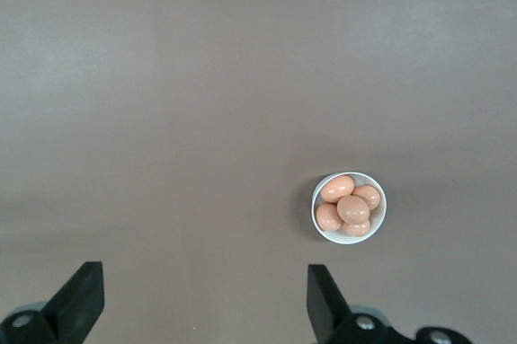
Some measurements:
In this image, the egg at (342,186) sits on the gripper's right.
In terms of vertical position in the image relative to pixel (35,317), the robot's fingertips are further up.
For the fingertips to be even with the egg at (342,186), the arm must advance 37.9 centimetres.
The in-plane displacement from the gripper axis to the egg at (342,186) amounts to 18.9 centimetres right and 5.0 centimetres down.
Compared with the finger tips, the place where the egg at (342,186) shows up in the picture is higher.
